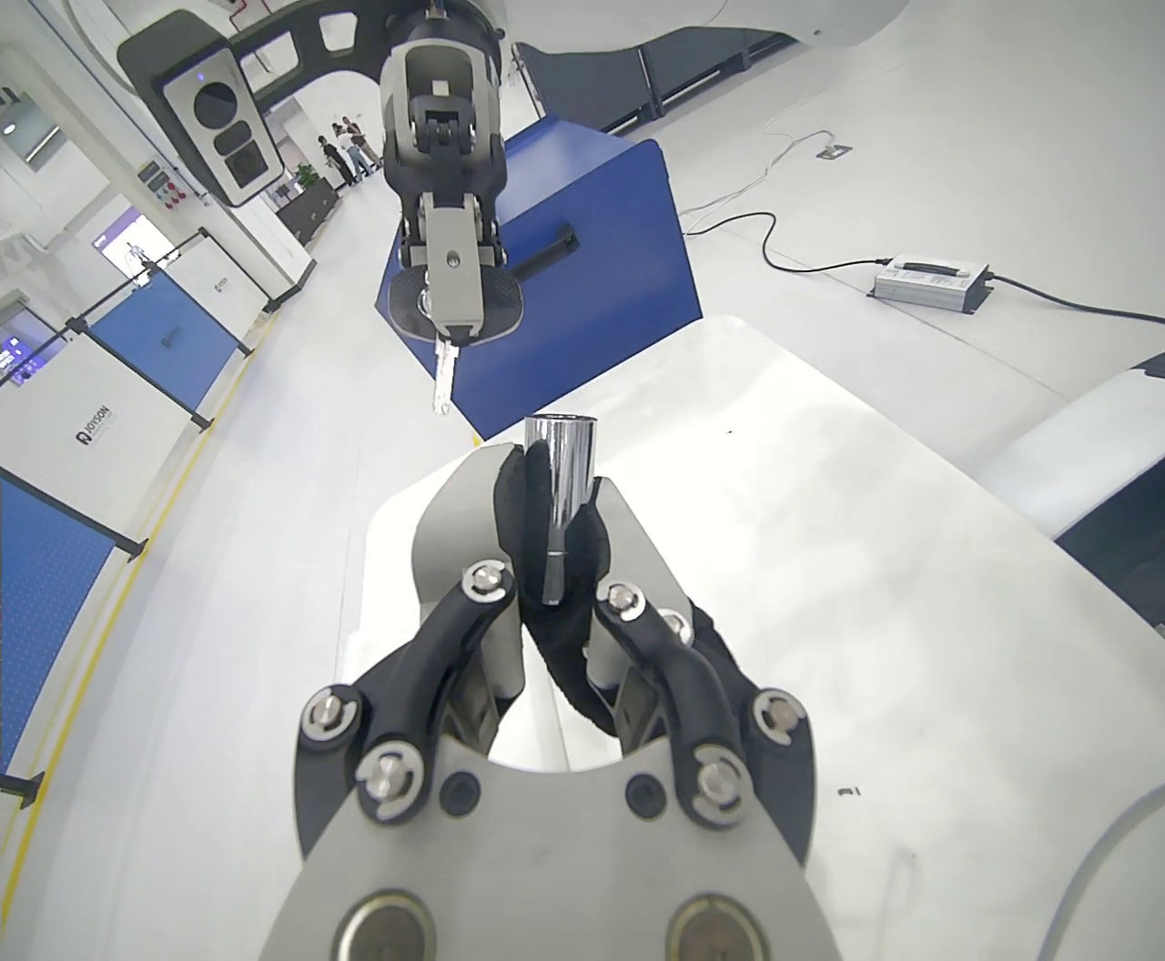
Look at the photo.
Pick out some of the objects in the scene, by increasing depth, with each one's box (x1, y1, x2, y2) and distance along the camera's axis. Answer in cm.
blue partition panel: [452, 116, 701, 439]; 61.1 cm
silver power adapter: [869, 256, 992, 314]; 112.8 cm
blue partition panel: [92, 274, 237, 409]; 371.8 cm
white partition panel: [166, 238, 268, 340]; 462.3 cm
white partition panel: [228, 197, 313, 284]; 508.6 cm

